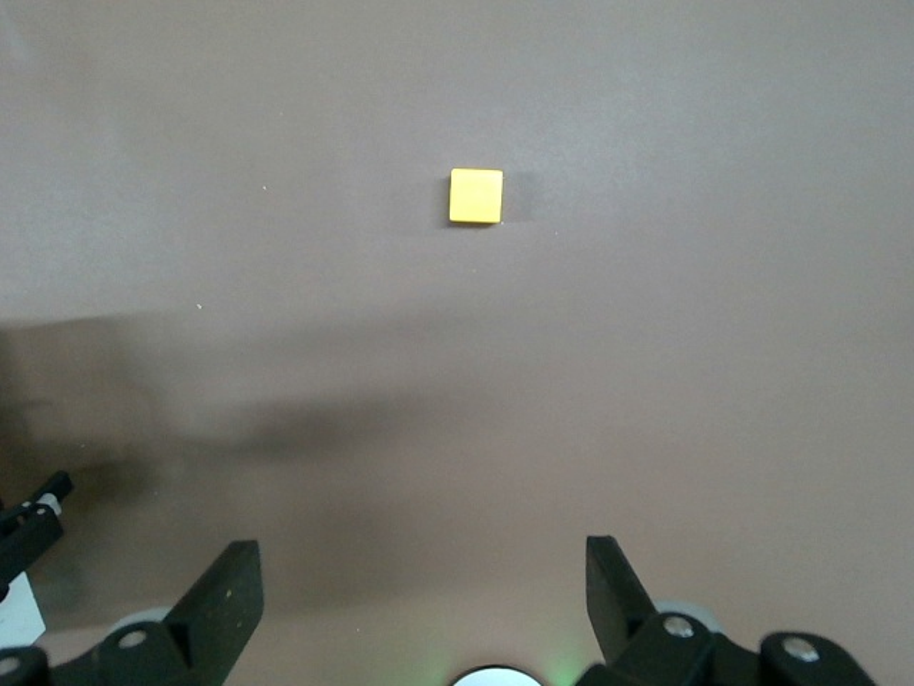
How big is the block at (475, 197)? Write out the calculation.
Actual size ~ 5.6 cm
Edge pixels: (475, 167), (475, 226)
Size in pixels = 226 - 167 = 59 px
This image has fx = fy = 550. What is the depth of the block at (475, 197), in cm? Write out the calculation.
Depth = focal length * actual size / size in pixels = 550 * 5.6 / 59 = 52.2 cm
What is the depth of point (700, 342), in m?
0.614
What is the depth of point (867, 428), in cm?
63.0
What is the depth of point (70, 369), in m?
0.635
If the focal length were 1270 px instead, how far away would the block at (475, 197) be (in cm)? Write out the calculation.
Depth = focal length * actual size / size in pixels = 1270 * 5.6 / 59 = 120.5 cm
